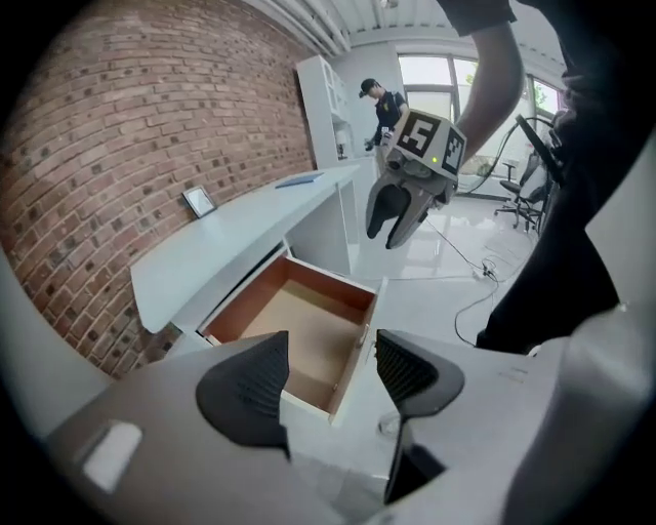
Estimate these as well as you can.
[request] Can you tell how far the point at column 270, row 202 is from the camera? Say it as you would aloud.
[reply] Forty-six centimetres.
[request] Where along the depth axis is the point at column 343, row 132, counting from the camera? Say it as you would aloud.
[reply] One hundred sixty-eight centimetres.
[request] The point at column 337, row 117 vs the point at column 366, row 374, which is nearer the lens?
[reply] The point at column 366, row 374.
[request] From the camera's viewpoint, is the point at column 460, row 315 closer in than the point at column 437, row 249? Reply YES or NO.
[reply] YES.
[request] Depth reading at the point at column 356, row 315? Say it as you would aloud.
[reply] Forty-two centimetres.
